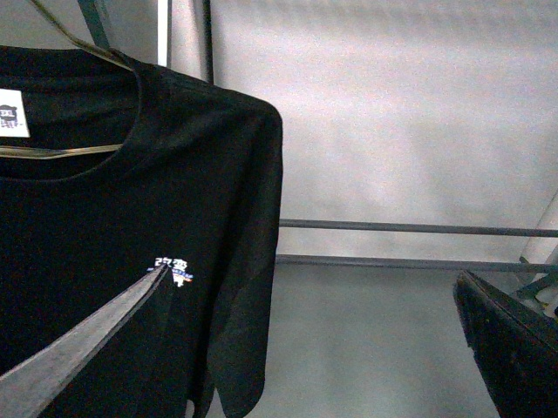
(1) distance from the spot at pixel (x=203, y=17) to the spot at pixel (x=468, y=325)?
A: 125 cm
B: 265 cm
Solution: A: 125 cm
(2) What's the spatial distance between the spot at pixel (x=43, y=176) and the spot at pixel (x=234, y=209)?
A: 7 cm
B: 67 cm
C: 32 cm
D: 15 cm
Solution: D: 15 cm
(3) Estimate the real-world distance between the spot at pixel (x=201, y=277) and the spot at pixel (x=93, y=35).
A: 30 cm
B: 43 cm
C: 64 cm
Solution: B: 43 cm
(4) Find the depth of the spot at pixel (x=203, y=17).
A: 28 cm
B: 111 cm
C: 56 cm
Solution: B: 111 cm
(5) Can you tell me whether the spot at pixel (x=93, y=35) or the spot at pixel (x=278, y=149) is closer to the camera?
A: the spot at pixel (x=278, y=149)
B: the spot at pixel (x=93, y=35)
Solution: A: the spot at pixel (x=278, y=149)
(6) which of the spot at pixel (x=468, y=325) and the spot at pixel (x=234, y=209) does the camera see from farther away
A: the spot at pixel (x=468, y=325)
B: the spot at pixel (x=234, y=209)
Solution: B: the spot at pixel (x=234, y=209)
(7) Compare the spot at pixel (x=43, y=176) with the spot at pixel (x=201, y=277): which one is closer to the camera?
A: the spot at pixel (x=43, y=176)
B: the spot at pixel (x=201, y=277)
Solution: A: the spot at pixel (x=43, y=176)
